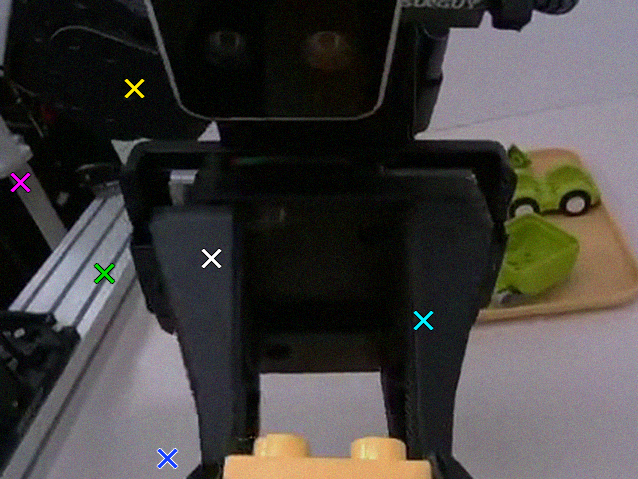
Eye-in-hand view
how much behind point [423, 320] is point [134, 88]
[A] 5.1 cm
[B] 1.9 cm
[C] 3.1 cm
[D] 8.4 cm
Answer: [D]
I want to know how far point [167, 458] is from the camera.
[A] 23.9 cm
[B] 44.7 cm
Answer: [B]
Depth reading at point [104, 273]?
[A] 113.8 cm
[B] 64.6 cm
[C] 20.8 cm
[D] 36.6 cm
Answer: [B]
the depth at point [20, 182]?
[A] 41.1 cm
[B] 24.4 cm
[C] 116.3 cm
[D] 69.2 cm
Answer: [C]
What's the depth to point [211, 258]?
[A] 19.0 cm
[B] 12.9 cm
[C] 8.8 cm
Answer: [B]
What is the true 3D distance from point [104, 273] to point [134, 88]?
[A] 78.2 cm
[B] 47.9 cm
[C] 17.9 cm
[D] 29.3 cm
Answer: [B]
